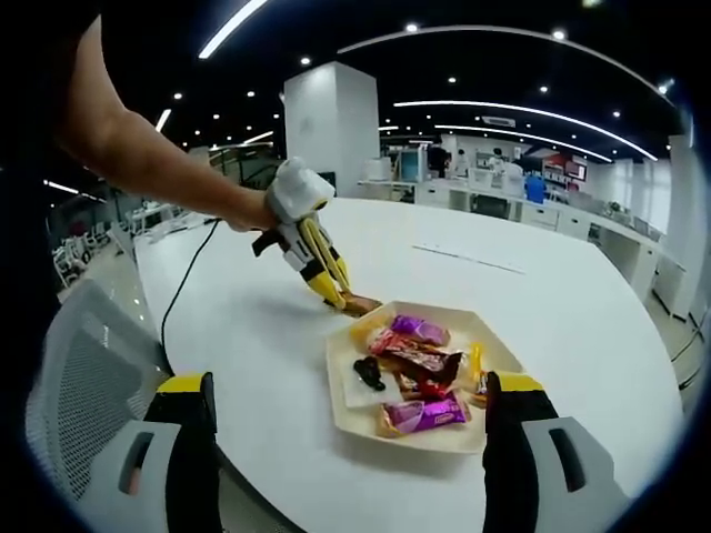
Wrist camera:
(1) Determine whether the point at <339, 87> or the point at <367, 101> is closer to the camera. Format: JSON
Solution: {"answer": "point at <339, 87>"}
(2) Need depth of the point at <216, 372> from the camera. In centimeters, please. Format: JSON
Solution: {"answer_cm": 23.5}
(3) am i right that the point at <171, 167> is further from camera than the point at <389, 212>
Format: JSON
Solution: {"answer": false}
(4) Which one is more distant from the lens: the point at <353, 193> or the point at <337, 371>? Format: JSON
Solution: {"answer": "point at <353, 193>"}
